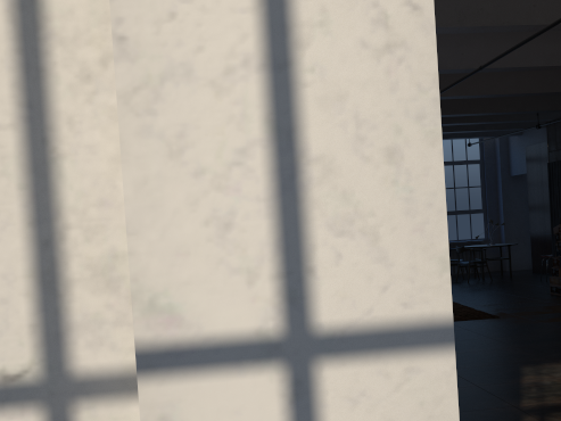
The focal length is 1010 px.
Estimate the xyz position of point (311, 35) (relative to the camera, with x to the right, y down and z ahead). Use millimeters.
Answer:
(39, -219, 1283)

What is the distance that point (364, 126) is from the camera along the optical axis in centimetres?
129

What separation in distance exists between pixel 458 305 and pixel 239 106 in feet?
52.2

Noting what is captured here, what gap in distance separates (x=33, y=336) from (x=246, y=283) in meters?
0.31

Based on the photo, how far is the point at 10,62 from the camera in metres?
1.39

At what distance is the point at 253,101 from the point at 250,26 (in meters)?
0.09

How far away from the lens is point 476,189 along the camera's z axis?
2660cm

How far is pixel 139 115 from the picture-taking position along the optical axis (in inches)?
49.7

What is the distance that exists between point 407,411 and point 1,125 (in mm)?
651

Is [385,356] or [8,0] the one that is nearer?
[385,356]

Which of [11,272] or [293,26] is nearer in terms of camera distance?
[293,26]

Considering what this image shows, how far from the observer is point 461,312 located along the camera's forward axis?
1566 centimetres

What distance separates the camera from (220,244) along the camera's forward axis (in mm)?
1268

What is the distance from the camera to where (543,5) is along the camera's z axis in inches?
404

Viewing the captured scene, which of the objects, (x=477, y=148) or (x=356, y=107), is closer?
(x=356, y=107)

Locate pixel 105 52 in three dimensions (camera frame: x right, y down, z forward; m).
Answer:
(-0.23, -0.21, 1.40)

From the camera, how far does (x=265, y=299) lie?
1270 millimetres

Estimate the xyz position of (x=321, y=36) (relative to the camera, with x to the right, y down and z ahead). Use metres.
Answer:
(0.05, -0.22, 1.28)

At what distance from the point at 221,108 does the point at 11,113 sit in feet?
0.99

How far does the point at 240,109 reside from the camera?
4.18 feet

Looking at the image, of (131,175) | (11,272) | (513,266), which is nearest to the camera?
(131,175)

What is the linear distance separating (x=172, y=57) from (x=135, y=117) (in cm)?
9

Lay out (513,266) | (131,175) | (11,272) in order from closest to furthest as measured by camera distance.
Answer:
(131,175) < (11,272) < (513,266)
